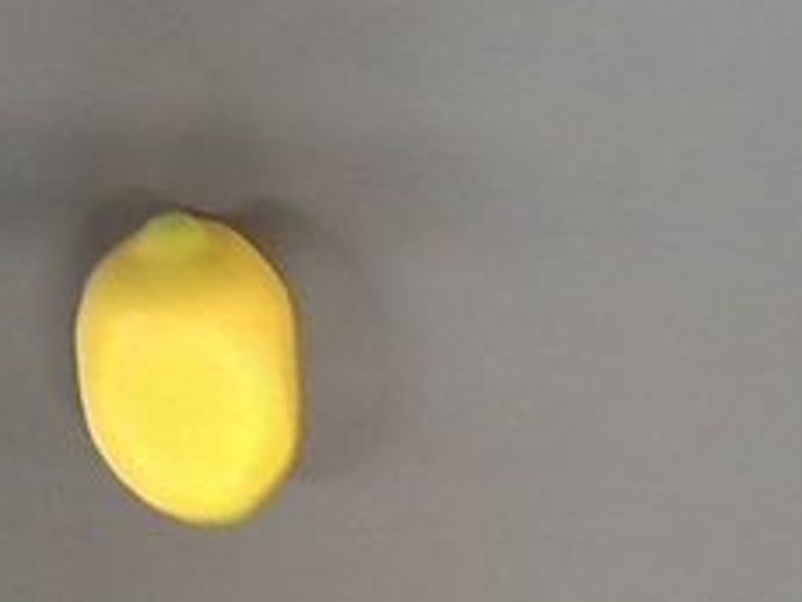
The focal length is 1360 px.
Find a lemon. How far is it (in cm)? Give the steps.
Position in the image: (187, 351)
Opposite edges: (187, 215), (187, 519)
Size in the image = 519 − 215 = 304 px
True size ≈ 8.6 cm
Distance = focal length × true size / size in the image = 1360 × 8.6 / 304 = 38.5 cm
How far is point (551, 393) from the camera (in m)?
0.412
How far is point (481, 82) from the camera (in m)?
0.382
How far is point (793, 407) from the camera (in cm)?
40.8
